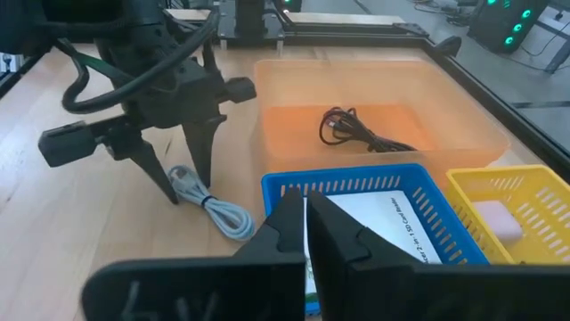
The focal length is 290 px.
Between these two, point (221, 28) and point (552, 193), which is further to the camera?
point (221, 28)

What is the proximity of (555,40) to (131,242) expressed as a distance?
12.990 feet

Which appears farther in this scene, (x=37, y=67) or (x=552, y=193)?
(x=37, y=67)

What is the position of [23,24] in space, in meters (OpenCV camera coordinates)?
(-0.143, -0.074, 0.156)

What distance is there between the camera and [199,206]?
11.25 inches

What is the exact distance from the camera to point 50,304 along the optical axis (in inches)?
8.33

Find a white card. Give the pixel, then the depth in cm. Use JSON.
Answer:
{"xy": [392, 218], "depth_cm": 25.7}

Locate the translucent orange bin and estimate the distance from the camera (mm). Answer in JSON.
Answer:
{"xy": [463, 116], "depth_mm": 350}

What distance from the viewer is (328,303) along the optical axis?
76mm

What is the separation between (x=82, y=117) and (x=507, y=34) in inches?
146.50

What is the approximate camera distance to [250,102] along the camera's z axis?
42.4 cm

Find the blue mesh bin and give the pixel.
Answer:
(356, 182)

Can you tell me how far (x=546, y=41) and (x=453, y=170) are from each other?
3765mm

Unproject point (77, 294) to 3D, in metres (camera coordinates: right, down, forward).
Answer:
(-0.158, 0.102, 0.218)

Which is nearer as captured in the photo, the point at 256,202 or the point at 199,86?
the point at 199,86

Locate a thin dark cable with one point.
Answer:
(356,129)

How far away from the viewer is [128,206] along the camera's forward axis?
0.279m

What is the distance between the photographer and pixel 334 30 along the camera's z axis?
604 mm

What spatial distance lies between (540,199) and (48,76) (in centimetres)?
64.9

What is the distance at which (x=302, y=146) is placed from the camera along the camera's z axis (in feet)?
1.188

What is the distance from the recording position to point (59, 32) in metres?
0.170
